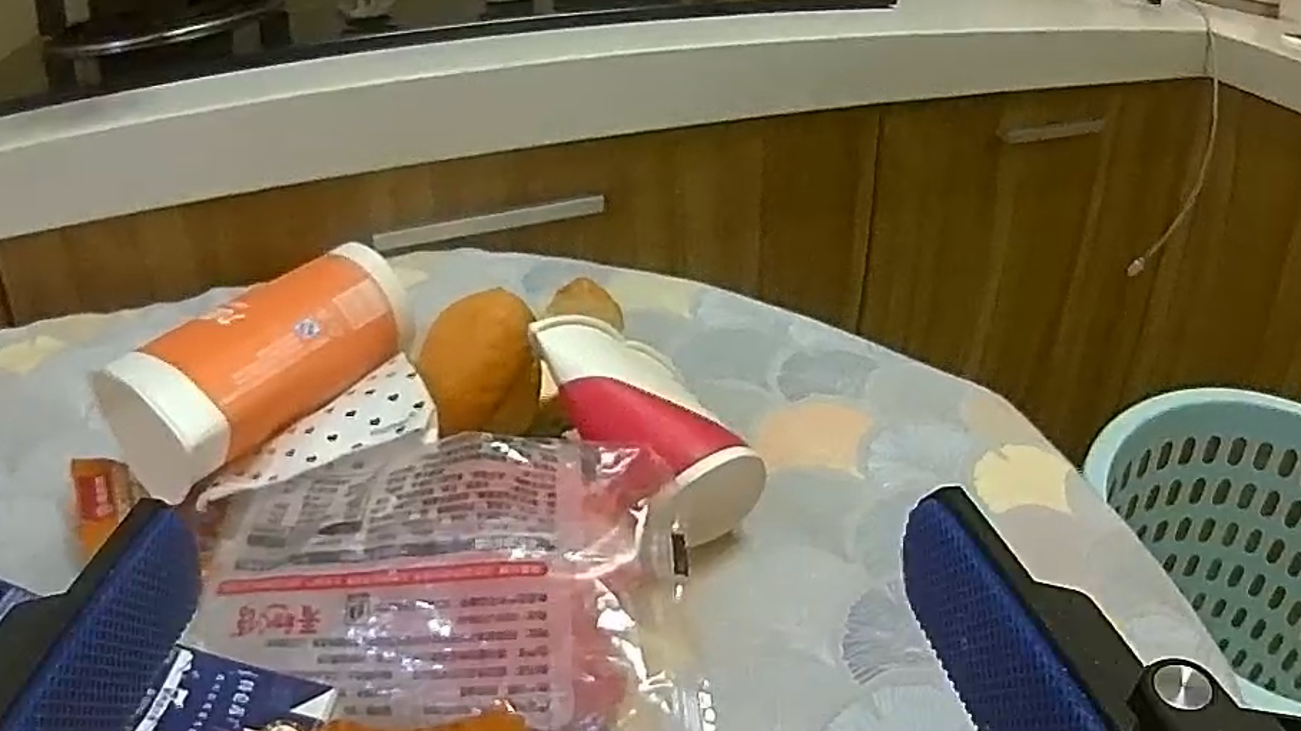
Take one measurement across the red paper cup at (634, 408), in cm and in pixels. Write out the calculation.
Physical span ≈ 9.9 cm
Edges: (543, 318), (744, 518)
Apparent span = √((744 − 543)² + (518 − 318)²) = 284 px
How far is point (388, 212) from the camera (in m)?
0.509
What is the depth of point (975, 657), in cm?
8.5
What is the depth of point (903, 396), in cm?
37.4
